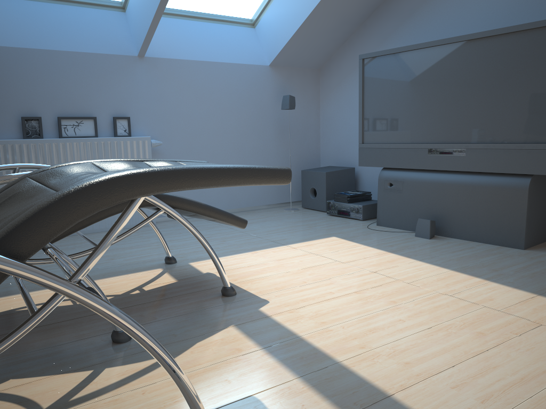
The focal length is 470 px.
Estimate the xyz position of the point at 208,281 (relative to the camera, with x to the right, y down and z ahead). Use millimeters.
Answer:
(-351, 423, 2581)

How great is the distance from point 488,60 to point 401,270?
5.29 feet

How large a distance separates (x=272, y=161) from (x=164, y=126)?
1.26 meters

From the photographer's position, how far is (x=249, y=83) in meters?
4.83

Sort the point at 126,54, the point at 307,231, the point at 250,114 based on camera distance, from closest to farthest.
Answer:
the point at 307,231 → the point at 126,54 → the point at 250,114

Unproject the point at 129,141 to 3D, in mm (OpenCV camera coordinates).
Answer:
(-1241, -541, 4082)

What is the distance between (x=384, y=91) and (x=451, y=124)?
0.68 meters

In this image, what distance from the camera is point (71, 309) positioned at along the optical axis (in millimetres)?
2210

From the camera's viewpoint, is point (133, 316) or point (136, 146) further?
point (136, 146)

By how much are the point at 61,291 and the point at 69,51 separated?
3.43 meters

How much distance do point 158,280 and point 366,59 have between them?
2.57 m

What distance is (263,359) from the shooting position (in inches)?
66.0

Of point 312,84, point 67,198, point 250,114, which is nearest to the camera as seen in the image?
point 67,198

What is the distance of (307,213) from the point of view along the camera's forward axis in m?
4.74

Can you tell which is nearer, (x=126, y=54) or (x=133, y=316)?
(x=133, y=316)

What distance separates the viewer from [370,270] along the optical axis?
272cm

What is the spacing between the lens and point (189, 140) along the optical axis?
4.53 m

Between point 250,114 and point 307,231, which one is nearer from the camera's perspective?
point 307,231

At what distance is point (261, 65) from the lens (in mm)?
4882

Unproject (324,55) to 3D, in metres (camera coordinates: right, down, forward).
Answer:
(0.55, -1.60, 5.06)

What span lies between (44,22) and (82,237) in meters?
2.48

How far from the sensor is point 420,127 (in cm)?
366

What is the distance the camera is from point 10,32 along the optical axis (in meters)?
3.67
